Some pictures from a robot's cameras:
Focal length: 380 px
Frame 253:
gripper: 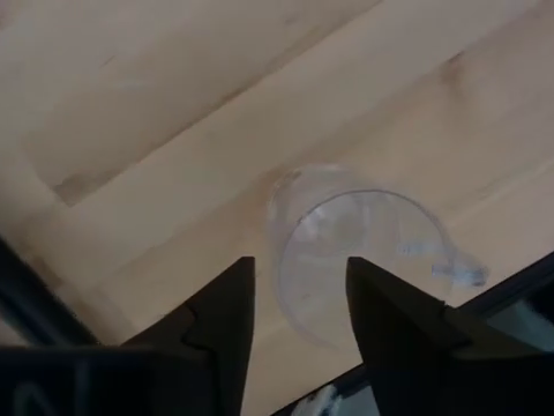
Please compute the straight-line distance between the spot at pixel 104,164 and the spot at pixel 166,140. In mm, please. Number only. 38
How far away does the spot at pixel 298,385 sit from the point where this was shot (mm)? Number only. 270
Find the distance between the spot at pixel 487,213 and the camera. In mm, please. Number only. 246
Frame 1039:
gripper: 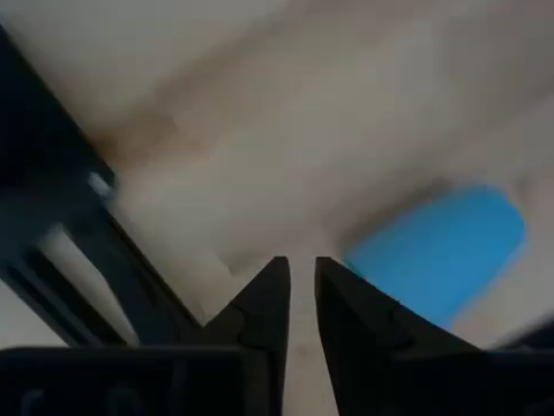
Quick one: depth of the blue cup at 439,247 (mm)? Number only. 243
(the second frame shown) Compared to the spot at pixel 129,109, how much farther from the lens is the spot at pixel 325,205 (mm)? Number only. 42
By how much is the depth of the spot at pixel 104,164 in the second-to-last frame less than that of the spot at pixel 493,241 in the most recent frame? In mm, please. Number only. 36
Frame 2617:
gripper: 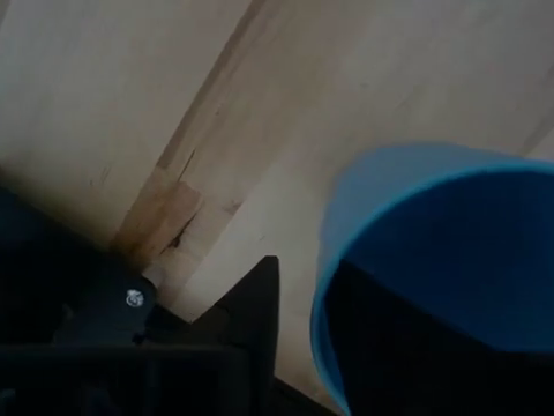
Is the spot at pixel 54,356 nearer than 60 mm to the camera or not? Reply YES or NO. YES
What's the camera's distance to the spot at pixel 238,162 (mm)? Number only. 181
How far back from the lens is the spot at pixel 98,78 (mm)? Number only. 173
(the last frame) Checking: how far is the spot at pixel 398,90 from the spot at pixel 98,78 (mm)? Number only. 138
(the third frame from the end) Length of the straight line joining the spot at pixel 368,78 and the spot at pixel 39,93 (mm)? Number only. 177
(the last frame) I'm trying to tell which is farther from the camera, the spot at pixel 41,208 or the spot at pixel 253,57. spot at pixel 41,208
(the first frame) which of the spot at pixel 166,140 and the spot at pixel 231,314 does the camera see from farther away spot at pixel 166,140
